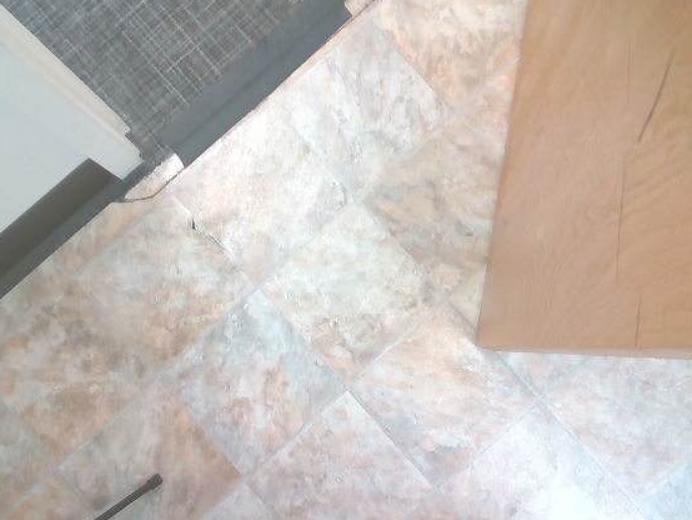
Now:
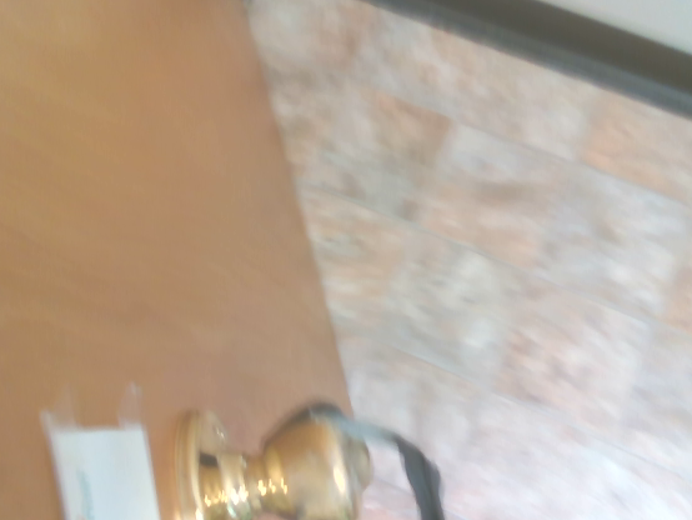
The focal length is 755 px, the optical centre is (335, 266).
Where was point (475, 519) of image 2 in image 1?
[556, 419]
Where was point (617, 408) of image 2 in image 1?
out of view
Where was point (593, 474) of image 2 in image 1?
out of view
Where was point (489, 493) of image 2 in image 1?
[581, 401]
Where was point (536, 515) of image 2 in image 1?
[618, 440]
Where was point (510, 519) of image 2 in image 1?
[591, 433]
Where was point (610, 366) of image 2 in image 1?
out of view
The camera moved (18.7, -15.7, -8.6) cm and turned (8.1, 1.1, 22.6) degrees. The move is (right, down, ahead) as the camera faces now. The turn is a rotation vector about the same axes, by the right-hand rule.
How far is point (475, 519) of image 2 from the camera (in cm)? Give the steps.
Match in image 1: (556, 419)
Lens distortion: small
Corrected for the turn = (556, 419) rotated by (-8.1, -1.1, -22.6) degrees = (611, 432)
Disparity in x = 611 − 475 = 136 px
Pixels from centre = 611 − 335 = 276 px
Depth = (focal length × move right − pixels from centre × move ahead) ÷ disparity = (755 × 18.7 − 276 × (-8.6)) ÷ 136 = (14118.5 − (-2373.6)) ÷ 136 = 16492.1 ÷ 136 = 121.3 cm
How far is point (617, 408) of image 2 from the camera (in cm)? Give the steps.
Match in image 1: out of view, so can't triangulate
Estimated depth ≈ 124.2 cm
